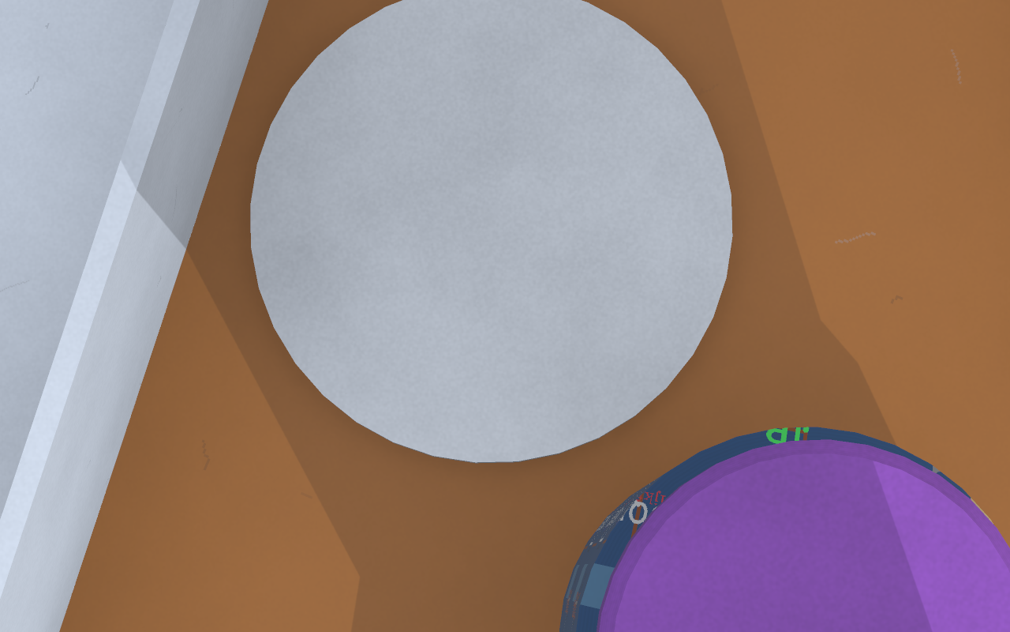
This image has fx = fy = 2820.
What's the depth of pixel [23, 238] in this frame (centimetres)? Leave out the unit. 53.9
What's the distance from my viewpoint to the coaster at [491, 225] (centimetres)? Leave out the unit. 53.8
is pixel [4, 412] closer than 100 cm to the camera yes
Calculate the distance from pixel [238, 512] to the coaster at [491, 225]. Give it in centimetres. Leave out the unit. 7.3
